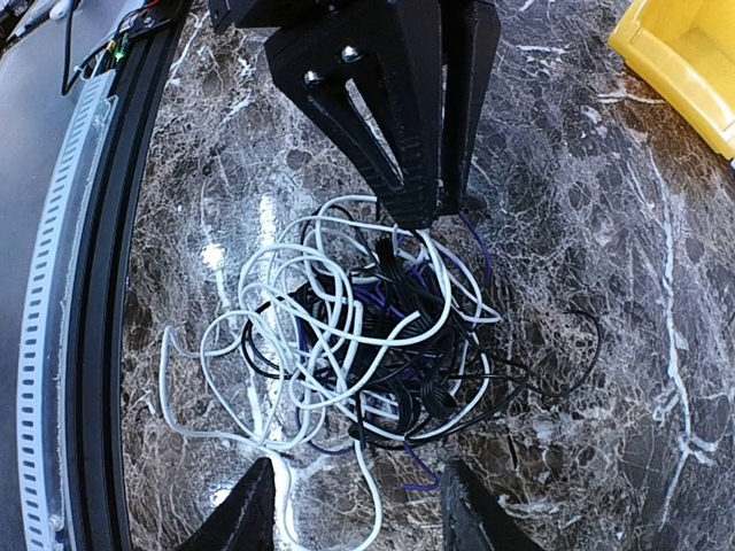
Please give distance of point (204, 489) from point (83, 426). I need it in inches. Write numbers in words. Four inches.
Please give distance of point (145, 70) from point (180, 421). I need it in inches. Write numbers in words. Thirteen inches.
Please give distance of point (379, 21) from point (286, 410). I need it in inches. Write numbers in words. Seven inches.
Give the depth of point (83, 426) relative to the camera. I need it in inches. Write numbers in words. Eight inches.
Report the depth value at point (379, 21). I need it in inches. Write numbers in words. Four inches.
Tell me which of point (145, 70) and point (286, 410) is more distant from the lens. Point (145, 70).
